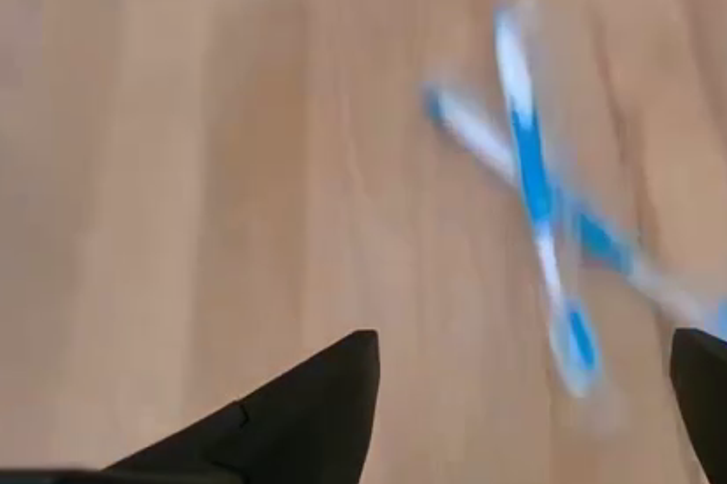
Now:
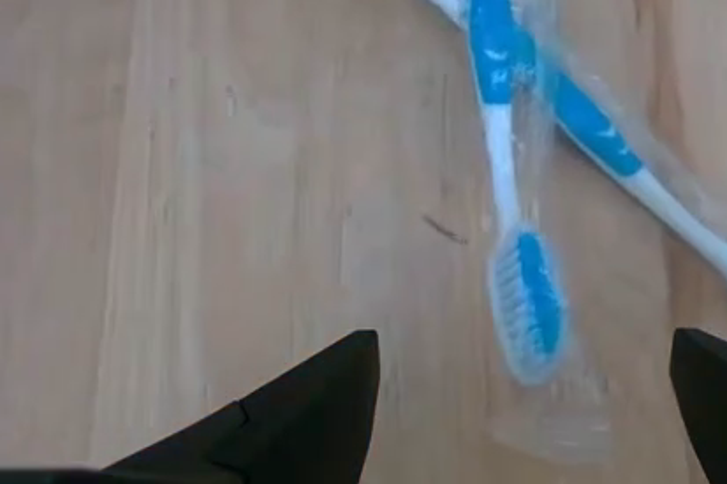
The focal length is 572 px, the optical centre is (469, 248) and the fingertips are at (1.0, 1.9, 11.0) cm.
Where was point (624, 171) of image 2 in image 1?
[627, 273]
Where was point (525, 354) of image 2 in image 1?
[575, 377]
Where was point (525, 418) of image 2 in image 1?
[577, 418]
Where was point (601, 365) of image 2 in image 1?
[622, 386]
